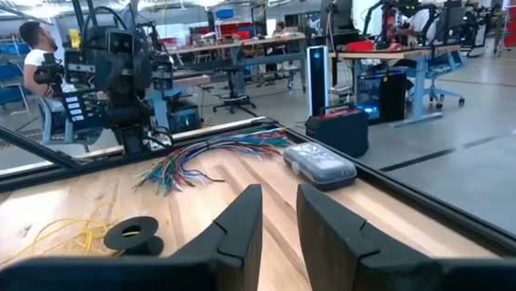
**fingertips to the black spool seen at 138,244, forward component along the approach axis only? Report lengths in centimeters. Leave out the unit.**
19.7

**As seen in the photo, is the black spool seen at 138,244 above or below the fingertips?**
below

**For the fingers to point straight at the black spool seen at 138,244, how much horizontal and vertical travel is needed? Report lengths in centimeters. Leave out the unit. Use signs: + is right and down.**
-14.8, +17.5

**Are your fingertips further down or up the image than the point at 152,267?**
up

